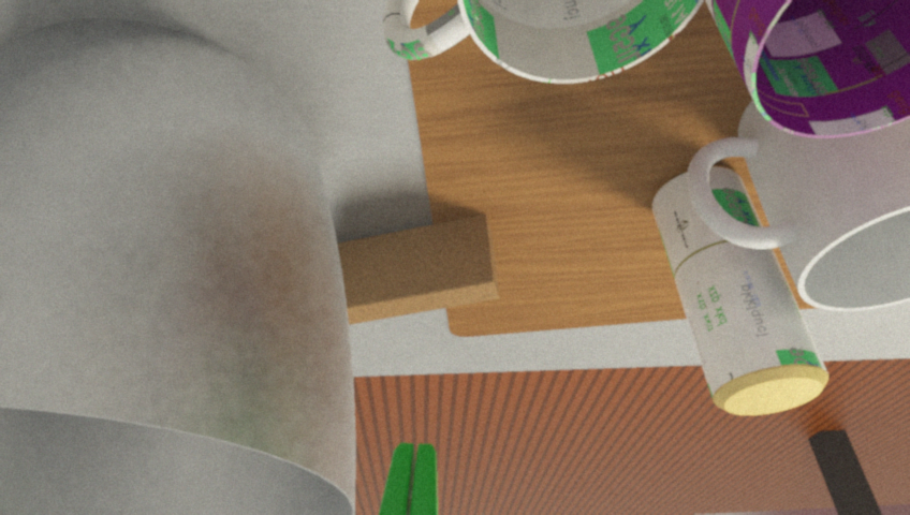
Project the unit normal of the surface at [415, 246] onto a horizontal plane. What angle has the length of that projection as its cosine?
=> 0°
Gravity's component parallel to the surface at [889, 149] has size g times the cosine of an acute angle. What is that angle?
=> 1°
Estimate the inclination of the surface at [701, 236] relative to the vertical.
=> 0°
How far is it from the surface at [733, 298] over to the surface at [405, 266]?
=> 7.2 in
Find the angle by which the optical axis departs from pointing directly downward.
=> 54°
